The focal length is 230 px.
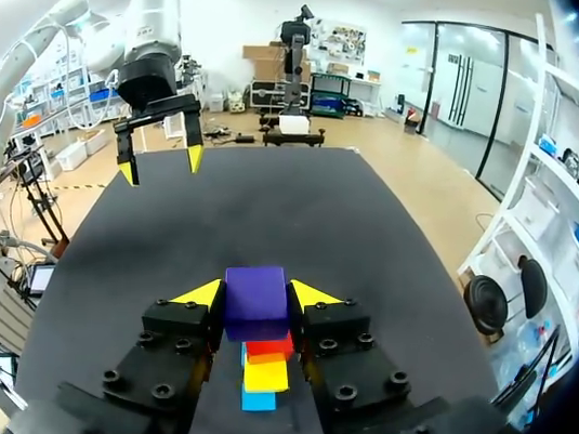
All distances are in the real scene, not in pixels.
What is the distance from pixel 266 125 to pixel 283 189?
2.683 meters

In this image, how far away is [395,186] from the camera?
205.6cm

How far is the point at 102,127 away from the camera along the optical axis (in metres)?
2.901

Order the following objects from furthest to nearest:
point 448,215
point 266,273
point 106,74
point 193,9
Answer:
point 193,9
point 448,215
point 106,74
point 266,273

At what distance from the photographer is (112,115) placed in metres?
3.085

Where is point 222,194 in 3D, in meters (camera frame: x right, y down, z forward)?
(-0.133, -0.045, 0.440)

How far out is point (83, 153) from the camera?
1908mm

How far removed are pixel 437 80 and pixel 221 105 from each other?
3.912 metres

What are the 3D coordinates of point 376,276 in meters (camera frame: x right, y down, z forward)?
(0.131, 0.090, 0.321)

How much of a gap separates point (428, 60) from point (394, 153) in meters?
2.356

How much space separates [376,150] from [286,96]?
130.9 cm

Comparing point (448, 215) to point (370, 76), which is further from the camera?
point (370, 76)

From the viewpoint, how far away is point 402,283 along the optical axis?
0.312m

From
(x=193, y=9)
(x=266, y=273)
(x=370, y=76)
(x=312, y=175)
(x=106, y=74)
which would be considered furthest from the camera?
(x=370, y=76)

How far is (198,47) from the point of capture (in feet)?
9.594

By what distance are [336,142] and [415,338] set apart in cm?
276.7

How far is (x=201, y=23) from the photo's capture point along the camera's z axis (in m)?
2.648

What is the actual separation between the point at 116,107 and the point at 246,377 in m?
4.830

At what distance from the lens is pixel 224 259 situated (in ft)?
1.050

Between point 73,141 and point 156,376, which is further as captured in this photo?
point 73,141

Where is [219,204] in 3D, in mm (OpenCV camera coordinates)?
(-132, -24, 416)

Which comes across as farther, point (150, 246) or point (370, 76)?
point (370, 76)

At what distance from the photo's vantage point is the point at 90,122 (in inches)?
109.03
